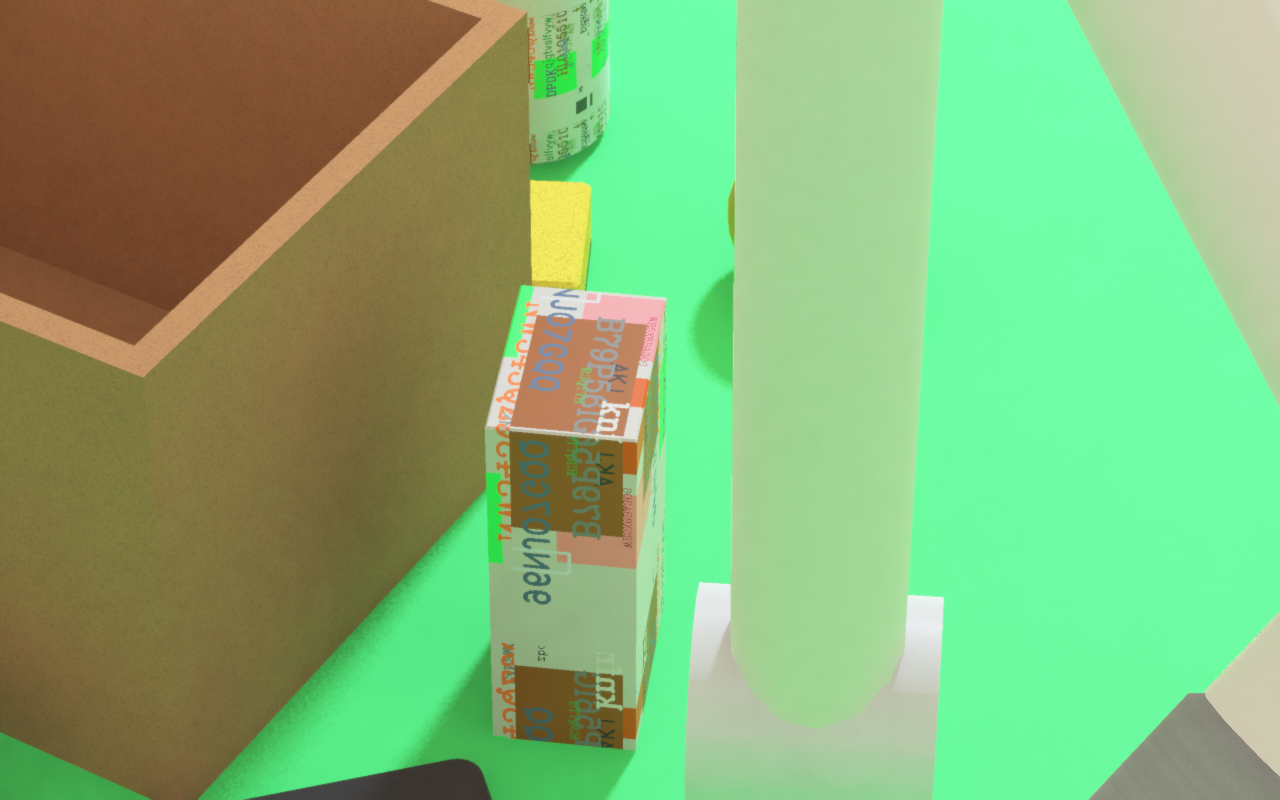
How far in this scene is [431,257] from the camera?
167.5 cm

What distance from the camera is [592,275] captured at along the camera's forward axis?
1.90 m

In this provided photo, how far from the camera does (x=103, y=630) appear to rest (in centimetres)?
160.5

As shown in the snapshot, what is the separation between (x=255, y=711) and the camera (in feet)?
5.49

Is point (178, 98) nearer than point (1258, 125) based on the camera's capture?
No

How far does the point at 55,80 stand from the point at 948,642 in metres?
0.46

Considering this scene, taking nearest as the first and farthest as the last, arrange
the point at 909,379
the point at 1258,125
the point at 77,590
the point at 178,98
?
the point at 1258,125
the point at 909,379
the point at 77,590
the point at 178,98

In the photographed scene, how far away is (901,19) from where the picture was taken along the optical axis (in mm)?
1224

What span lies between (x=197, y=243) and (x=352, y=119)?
0.426 ft

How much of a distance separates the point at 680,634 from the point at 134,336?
301 mm

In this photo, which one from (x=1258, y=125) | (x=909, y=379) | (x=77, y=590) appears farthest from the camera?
(x=77, y=590)

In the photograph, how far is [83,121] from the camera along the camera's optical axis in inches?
72.21

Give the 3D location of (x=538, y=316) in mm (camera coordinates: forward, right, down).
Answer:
(1625, -39, -32)

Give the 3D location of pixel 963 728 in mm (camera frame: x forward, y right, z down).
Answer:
(1684, 128, 130)

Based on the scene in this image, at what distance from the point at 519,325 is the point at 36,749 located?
0.26 meters

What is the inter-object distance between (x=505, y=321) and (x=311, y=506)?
143mm

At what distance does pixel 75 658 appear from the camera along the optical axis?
162.5cm

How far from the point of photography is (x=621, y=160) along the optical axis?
6.456 ft

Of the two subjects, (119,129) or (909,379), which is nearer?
(909,379)

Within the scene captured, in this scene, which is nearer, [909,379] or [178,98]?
[909,379]

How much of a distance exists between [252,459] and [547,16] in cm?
37.7

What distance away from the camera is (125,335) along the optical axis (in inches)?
73.42

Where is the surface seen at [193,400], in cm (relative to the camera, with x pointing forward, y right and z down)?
(154.3, -16.2, 0.0)
